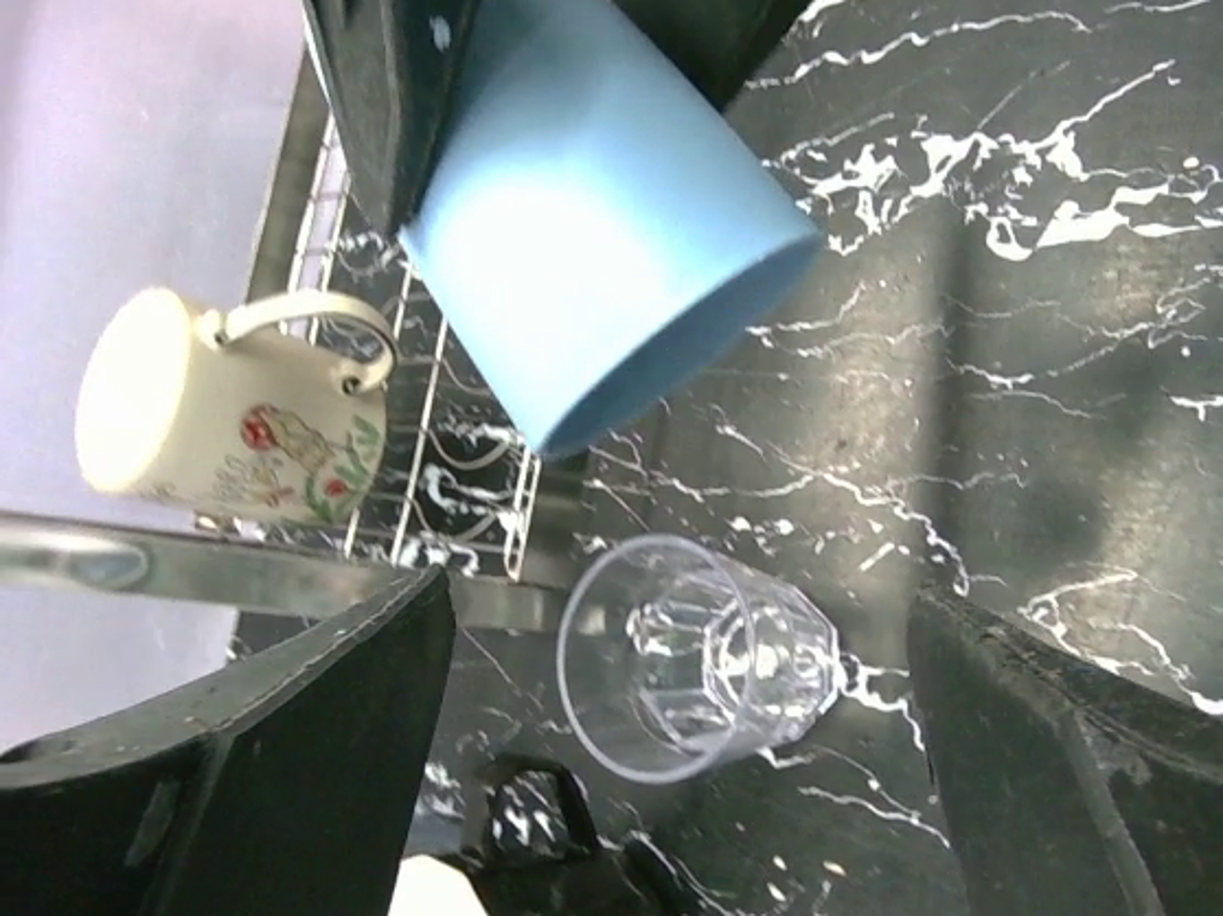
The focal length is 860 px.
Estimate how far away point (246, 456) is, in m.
0.406
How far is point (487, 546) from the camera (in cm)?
47.7
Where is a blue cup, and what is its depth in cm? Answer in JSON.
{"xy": [601, 237], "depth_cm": 15.2}
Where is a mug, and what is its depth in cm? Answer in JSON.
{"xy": [215, 413], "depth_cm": 39.0}
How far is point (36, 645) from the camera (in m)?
0.533
